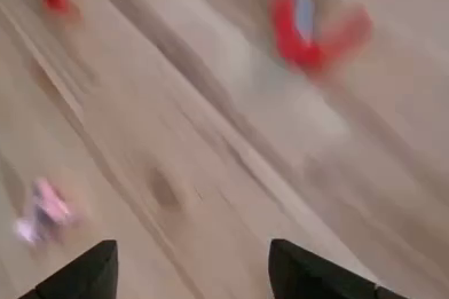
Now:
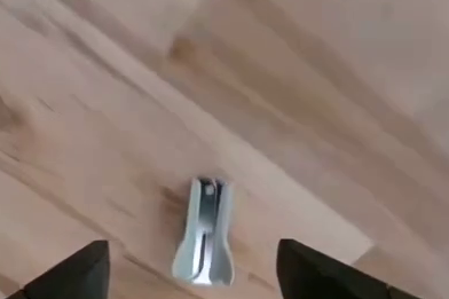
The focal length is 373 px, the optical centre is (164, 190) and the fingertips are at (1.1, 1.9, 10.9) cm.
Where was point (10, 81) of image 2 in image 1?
[178, 174]
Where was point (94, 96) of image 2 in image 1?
[236, 196]
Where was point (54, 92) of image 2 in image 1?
[207, 187]
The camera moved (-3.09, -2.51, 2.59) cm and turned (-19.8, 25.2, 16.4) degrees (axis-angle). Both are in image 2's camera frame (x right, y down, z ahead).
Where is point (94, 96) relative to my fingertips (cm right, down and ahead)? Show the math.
Match in image 1: (236, 196)
Lens distortion: small
With the camera's turn undone = (236, 196) rotated by (19.8, -25.2, -16.4) degrees = (48, 63)
Shift in x = 48 - 94 = -46 px
Pixels from centre = 48 - 164 = -116 px
Depth = (focal length · move right - pixels from centre · move ahead) / shift = (373 · (-3.09) - (-116) · 2.59) / (-46) = (-1152.57 - (-300.44)) / (-46) = -852.13 / (-46) = 18.5 cm
Right of the camera = (x - centre x) · depth / focal length = (94 - 164) · 18.5 / 373 = -3.5 cm
Down from the camera = (y - centre y) · depth / focal length = (96 - 190) · 18.5 / 373 = -4.7 cm
From the fingertips = (right, down, depth) - fingertips = (-3.5, -4.7, 18.5) - (1.1, 1.9, 10.9) = (-4.6, -6.6, 7.6) cm
Between the fingers? no
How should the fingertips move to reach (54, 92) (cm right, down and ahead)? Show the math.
Match in image 1: (207, 187)
Lens distortion: small
With the camera's turn undone = (207, 187) rotated by (19.8, -25.2, -16.4) degrees = (12, 60)
Shift in x = 12 - 54 = -42 px
Pixels from centre = 12 - 164 = -152 px
Depth = (focal length · move right - pixels from centre · move ahead) / shift = (373 · (-3.09) - (-152) · 2.59) / (-42) = (-1152.57 - (-393.68)) / (-42) = -758.89 / (-42) = 18.1 cm
Right of the camera = (x - centre x) · depth / focal length = (54 - 164) · 18.1 / 373 = -5.3 cm
Down from the camera = (y - centre y) · depth / focal length = (92 - 190) · 18.1 / 373 = -4.8 cm
From the fingertips = (right, down, depth) - fingertips = (-5.3, -4.8, 18.1) - (1.1, 1.9, 10.9) = (-6.4, -6.7, 7.2) cm
Between the fingers? no
